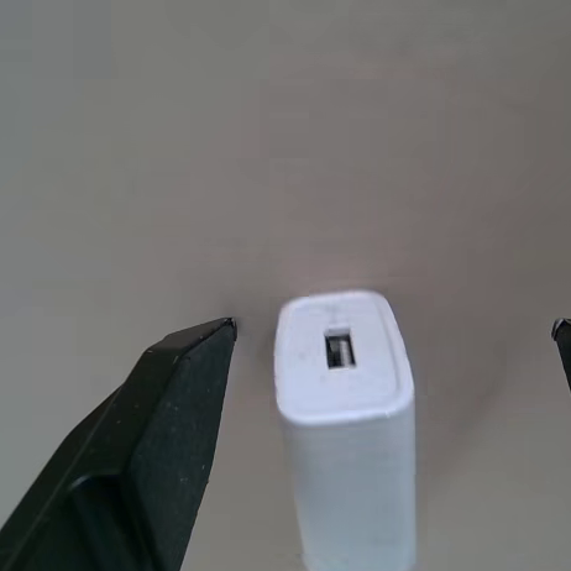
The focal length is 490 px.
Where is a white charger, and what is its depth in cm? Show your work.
Location: (345, 431)
Endpoints: (288, 446), (415, 432)
Apparent size = √((415 − 288)² + (446 − 432)²) = 128 px
Real size ≈ 2.3 cm
Depth = focal length × real size / apparent size = 490 × 2.3 / 128 = 8.8 cm
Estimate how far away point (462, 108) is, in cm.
9.6
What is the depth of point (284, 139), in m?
0.097
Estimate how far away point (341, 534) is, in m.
0.093
